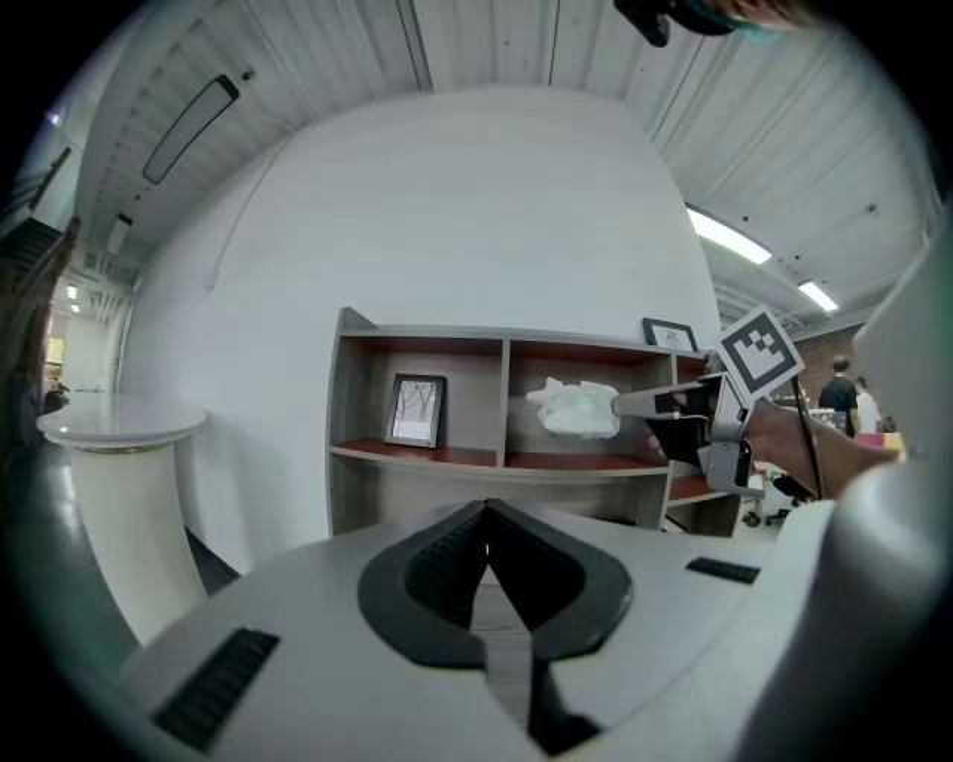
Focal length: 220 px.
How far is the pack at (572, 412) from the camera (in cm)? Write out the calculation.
Real span ≈ 6.2 cm
Edge pixels: (570, 435), (576, 384)
Span in pixels = √((576 - 570)² + (435 - 384)²) = 51 px
Depth = focal length × real span / span in pixels = 220 × 6.2 / 51 = 26.7 cm
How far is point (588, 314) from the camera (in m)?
0.474
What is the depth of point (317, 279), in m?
0.536
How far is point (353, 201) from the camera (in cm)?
56.2
